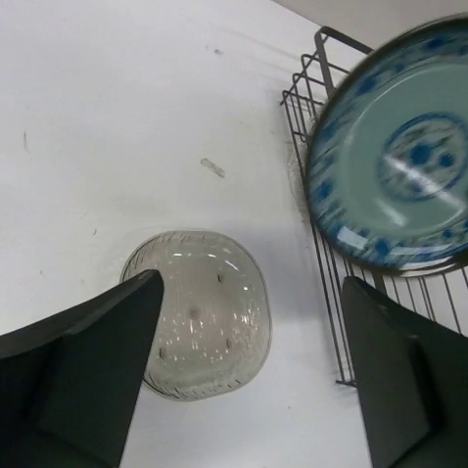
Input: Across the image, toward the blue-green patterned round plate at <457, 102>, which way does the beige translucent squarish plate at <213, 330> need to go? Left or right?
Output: right
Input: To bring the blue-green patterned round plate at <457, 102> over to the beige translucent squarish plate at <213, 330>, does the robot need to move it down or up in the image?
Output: down
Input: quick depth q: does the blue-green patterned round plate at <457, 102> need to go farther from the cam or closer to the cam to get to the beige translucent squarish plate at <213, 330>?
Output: farther
